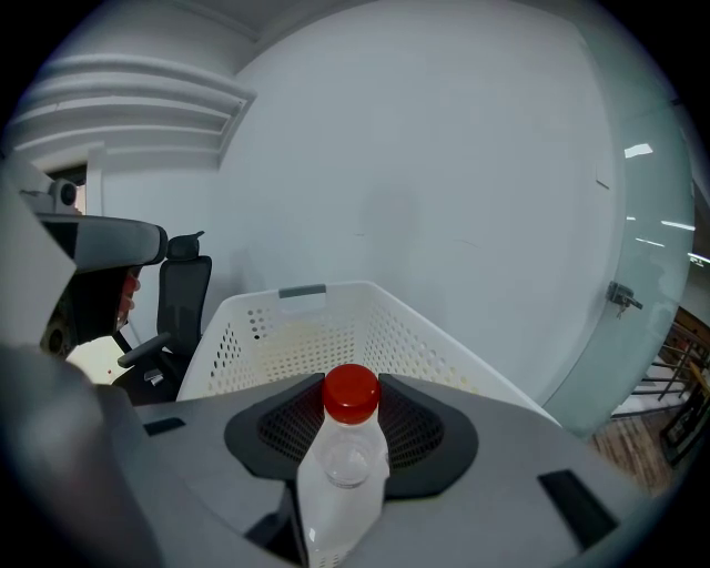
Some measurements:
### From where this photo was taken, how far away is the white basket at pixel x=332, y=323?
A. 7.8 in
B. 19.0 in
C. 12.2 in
C

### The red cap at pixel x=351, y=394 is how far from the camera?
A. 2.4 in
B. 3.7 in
B

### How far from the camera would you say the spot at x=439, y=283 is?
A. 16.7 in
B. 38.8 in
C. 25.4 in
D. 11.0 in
C

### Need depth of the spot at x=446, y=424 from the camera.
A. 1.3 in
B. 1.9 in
B

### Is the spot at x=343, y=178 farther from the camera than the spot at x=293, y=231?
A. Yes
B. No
B

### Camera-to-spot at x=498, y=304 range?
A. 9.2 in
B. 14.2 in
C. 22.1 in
C

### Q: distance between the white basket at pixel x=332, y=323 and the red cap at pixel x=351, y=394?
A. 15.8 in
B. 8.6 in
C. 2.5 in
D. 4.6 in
B

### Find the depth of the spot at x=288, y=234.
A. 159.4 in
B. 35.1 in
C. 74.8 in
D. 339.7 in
B

